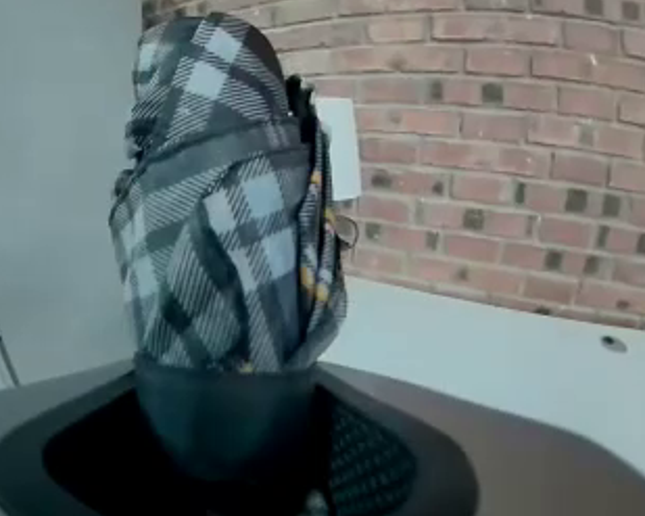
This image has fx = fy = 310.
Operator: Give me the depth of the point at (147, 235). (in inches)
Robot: The range from the camera to the point at (147, 235) is 3 in.
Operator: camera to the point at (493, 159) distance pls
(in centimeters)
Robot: Measured from the camera, the point at (493, 159) is 57 cm away.
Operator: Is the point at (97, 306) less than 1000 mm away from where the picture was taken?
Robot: yes
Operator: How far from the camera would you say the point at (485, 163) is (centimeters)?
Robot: From the viewpoint of this photo, the point at (485, 163) is 57 cm away.
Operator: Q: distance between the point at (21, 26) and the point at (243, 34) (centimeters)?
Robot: Going straight from the point at (21, 26) to the point at (243, 34) covers 66 cm.
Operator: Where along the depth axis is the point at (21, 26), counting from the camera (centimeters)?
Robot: From the lens, the point at (21, 26) is about 31 cm away.
